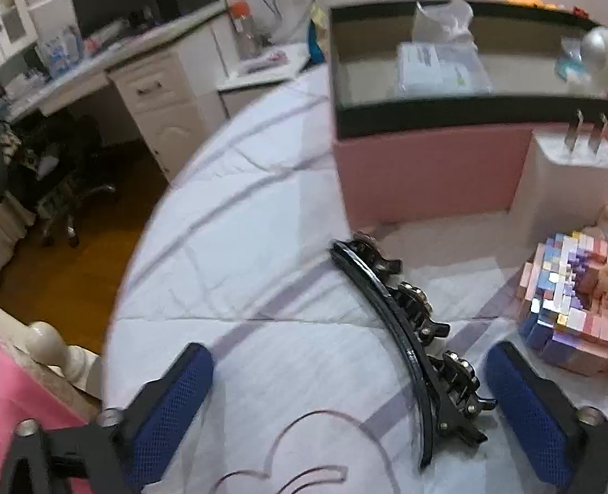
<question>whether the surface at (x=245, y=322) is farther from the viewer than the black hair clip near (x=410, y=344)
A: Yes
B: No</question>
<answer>A: Yes</answer>
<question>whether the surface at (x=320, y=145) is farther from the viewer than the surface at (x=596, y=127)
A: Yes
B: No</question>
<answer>A: Yes</answer>
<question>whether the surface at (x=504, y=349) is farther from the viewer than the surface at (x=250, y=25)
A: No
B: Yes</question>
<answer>A: No</answer>
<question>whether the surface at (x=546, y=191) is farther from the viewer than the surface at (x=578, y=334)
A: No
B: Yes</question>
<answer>B: Yes</answer>
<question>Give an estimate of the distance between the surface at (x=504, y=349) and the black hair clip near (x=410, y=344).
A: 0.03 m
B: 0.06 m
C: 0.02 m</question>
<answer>A: 0.03 m</answer>
